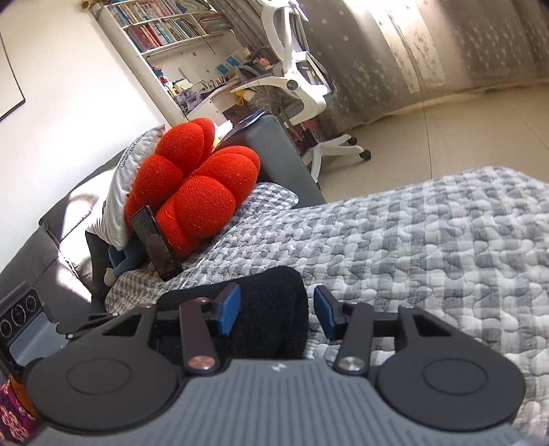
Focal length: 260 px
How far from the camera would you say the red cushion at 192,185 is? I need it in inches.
20.6 inches

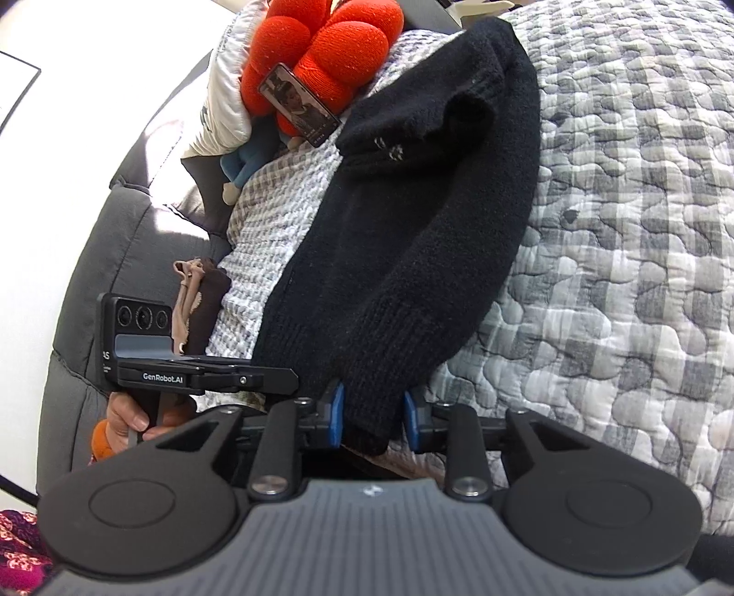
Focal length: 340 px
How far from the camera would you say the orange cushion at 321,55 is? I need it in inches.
18.4 inches

